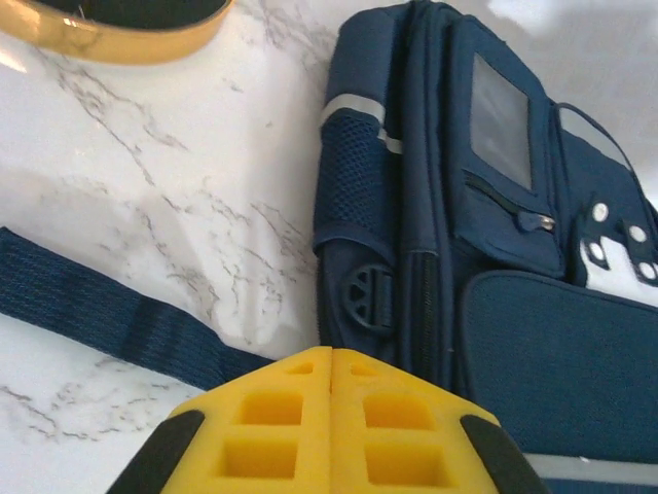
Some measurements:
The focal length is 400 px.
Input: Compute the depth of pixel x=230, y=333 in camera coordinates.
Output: 0.174 metres
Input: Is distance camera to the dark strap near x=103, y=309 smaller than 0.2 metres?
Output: yes
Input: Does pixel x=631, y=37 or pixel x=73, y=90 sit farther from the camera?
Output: pixel x=631, y=37
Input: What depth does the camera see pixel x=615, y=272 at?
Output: 0.294 metres
